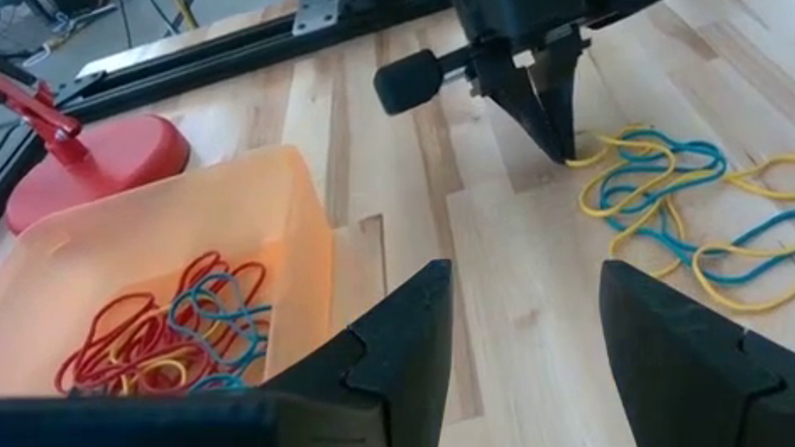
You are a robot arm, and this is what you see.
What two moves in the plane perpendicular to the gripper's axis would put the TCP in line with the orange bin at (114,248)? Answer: left: 25.5 centimetres and down: 10.6 centimetres
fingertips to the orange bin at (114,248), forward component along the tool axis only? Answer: 23.0 centimetres
